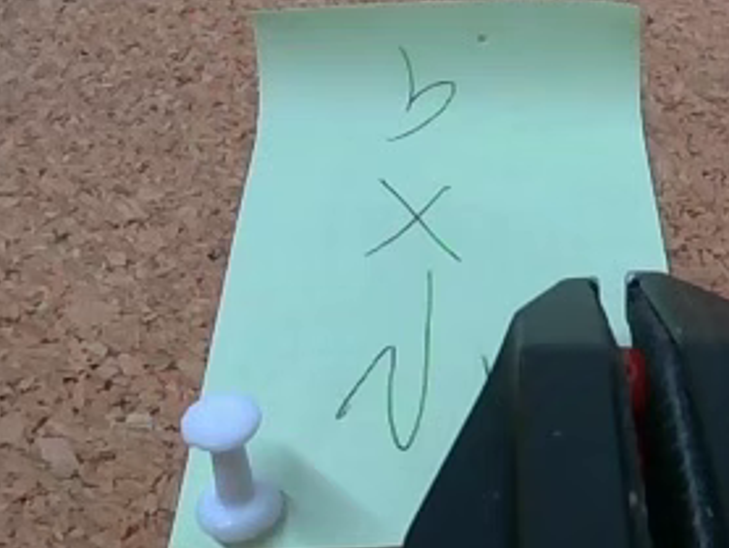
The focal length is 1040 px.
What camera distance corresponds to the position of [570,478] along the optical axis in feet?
0.218

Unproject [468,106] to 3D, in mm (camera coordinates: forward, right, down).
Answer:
(136, 14, -22)

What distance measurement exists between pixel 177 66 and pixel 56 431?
0.059 m

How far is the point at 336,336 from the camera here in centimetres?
11.4

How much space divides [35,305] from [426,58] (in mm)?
58

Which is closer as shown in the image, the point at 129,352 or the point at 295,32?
the point at 129,352

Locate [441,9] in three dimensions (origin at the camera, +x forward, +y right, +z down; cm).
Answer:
(14.0, 1.1, -3.6)

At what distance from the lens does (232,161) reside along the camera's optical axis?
13.5 centimetres

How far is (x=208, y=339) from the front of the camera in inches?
4.55

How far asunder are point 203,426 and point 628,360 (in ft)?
0.119

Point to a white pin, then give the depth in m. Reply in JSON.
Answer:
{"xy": [232, 468], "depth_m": 0.093}

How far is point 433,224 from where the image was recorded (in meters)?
0.123

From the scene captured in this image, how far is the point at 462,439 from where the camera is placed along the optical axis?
0.078 m

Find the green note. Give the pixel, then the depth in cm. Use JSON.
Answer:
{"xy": [441, 258], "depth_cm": 11.9}

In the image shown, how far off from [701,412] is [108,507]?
0.194 feet

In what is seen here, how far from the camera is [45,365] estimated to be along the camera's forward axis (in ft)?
0.380

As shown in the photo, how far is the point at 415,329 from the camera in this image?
113 mm

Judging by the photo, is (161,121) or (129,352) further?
(161,121)

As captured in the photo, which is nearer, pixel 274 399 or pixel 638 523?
pixel 638 523
